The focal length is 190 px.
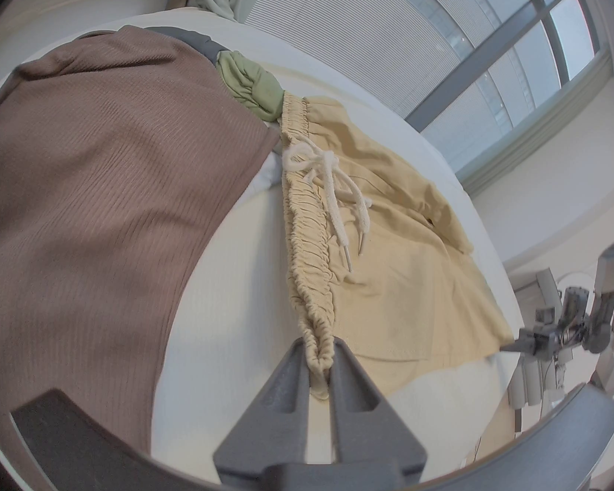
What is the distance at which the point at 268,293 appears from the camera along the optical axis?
0.121 m

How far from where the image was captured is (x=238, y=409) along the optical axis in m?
0.081

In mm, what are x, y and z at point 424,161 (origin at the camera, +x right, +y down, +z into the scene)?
(432, -311, 600)

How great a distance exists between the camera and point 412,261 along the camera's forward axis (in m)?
0.200

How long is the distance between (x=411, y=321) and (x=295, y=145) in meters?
0.194

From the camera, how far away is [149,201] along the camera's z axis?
0.082 meters

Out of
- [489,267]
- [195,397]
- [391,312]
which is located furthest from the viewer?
[489,267]

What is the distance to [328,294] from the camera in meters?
0.103

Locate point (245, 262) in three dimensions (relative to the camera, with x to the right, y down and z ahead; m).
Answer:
(-0.040, 0.011, 0.122)

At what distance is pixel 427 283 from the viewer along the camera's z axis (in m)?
0.192

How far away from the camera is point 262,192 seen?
0.482 ft

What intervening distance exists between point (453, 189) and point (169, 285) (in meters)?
0.992

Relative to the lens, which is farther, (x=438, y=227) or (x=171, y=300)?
(x=438, y=227)

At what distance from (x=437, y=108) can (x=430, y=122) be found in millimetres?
123

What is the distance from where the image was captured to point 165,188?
0.089 metres

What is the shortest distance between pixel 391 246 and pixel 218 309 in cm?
17.2

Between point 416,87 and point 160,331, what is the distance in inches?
64.55

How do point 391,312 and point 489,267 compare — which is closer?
point 391,312

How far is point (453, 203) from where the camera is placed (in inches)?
21.62

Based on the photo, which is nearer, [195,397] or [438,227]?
[195,397]

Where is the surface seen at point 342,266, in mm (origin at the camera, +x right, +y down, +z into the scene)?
(23, 14, 124)

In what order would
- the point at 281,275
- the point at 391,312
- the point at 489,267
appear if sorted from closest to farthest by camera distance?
1. the point at 281,275
2. the point at 391,312
3. the point at 489,267

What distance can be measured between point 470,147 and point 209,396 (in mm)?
2061
